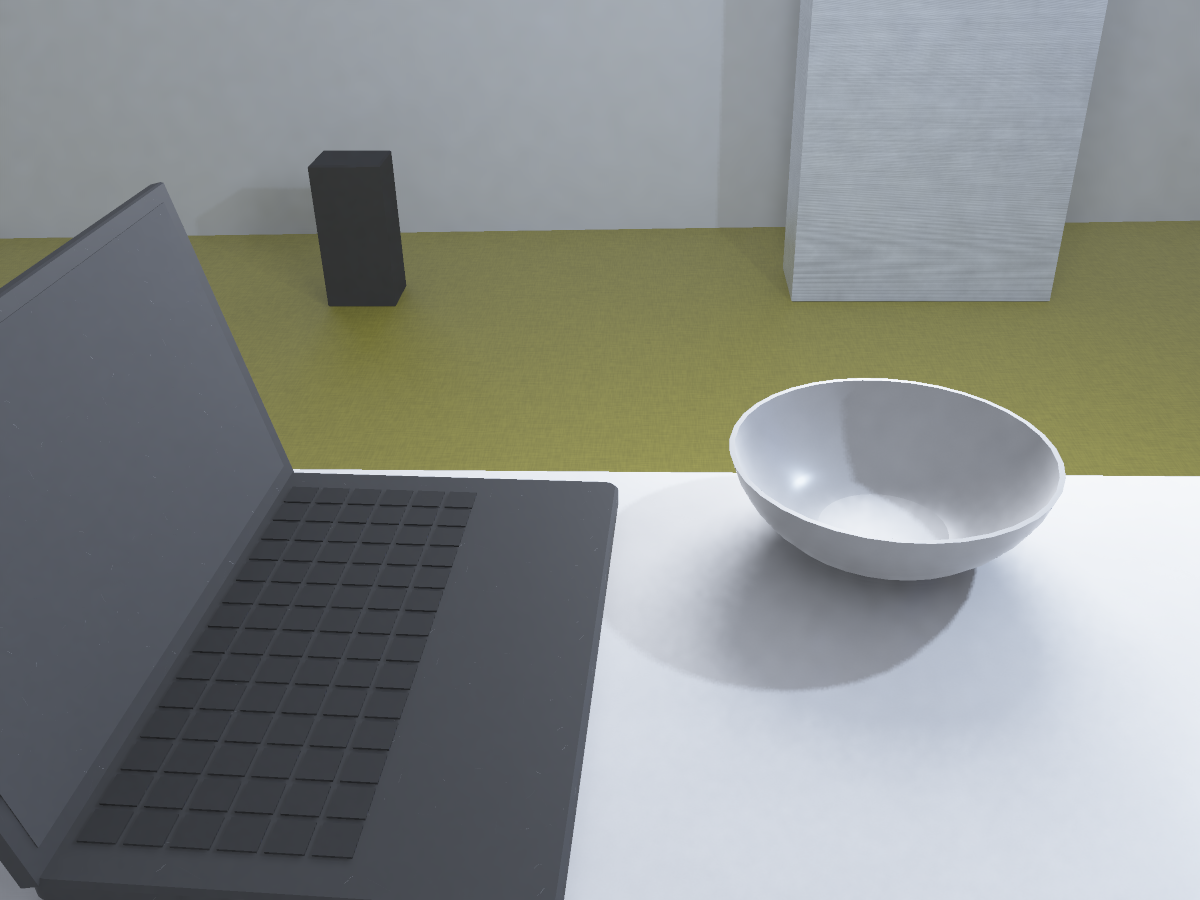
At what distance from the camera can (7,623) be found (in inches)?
17.14

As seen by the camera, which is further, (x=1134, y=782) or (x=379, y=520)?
(x=379, y=520)

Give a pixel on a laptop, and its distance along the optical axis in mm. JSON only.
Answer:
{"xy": [264, 622], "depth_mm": 559}

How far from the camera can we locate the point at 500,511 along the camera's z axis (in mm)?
643

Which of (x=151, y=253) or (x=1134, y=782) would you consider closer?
(x=1134, y=782)

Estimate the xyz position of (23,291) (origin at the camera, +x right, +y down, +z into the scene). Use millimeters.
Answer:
(-245, -67, 479)

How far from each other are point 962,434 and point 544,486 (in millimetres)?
249

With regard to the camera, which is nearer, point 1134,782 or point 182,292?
point 1134,782

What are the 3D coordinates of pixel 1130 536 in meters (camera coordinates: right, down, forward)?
(0.297, 0.048, 0.631)

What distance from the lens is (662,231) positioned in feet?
10.030

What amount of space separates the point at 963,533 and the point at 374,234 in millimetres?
2115

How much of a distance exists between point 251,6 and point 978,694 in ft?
9.137

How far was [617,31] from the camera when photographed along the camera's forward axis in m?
2.822

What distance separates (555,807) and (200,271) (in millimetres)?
358

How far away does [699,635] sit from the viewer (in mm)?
564

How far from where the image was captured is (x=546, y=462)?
200.6 cm

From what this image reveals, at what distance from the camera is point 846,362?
2.334 meters

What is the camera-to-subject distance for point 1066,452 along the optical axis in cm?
200.2
